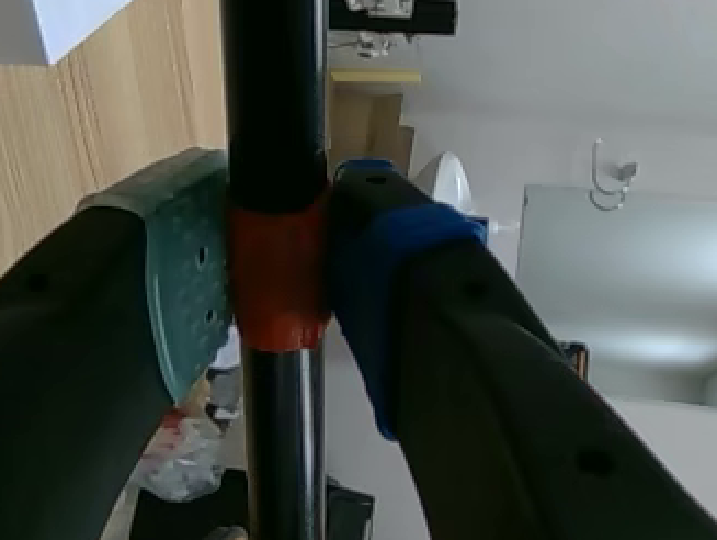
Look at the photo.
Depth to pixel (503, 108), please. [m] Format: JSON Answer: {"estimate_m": 2.41}
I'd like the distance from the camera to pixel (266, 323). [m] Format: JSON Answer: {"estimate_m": 0.12}
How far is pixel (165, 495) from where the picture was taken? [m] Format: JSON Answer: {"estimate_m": 2.01}
